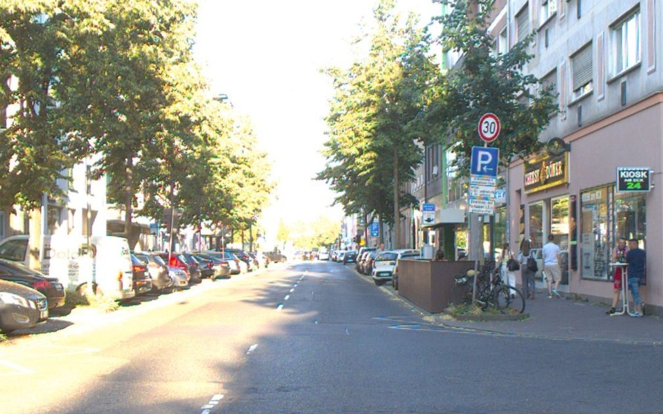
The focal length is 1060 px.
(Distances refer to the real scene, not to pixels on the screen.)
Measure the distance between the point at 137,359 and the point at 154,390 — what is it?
382 centimetres

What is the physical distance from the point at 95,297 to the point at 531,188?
15.2 m

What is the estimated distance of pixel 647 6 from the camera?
23193 mm

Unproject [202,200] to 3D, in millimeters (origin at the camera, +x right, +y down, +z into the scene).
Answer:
(-6421, -274, 52734)

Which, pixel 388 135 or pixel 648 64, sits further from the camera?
pixel 388 135

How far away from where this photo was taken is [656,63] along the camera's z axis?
22.5m

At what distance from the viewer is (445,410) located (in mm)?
10414

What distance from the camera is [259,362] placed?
1488 cm

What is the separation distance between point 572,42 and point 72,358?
1873 centimetres

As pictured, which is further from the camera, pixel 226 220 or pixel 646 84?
pixel 226 220

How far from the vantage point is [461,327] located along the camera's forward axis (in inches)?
861

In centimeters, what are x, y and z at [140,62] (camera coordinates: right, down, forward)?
(-464, -335, 2593)

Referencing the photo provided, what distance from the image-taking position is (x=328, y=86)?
52294mm

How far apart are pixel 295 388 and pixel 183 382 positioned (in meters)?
1.47

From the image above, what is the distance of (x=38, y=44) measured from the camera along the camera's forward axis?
87.3 feet

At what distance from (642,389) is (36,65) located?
58.9ft

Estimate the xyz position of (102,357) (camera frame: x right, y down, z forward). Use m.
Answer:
(-3.42, 2.15, 15.79)

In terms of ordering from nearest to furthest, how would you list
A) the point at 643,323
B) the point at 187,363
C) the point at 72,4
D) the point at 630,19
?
the point at 187,363, the point at 72,4, the point at 643,323, the point at 630,19

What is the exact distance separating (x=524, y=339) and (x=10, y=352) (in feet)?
29.3

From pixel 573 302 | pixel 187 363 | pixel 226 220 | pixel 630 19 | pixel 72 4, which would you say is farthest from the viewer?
pixel 226 220

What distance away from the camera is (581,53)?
29.4m

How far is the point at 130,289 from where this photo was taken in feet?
96.8

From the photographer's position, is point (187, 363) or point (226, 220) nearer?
point (187, 363)
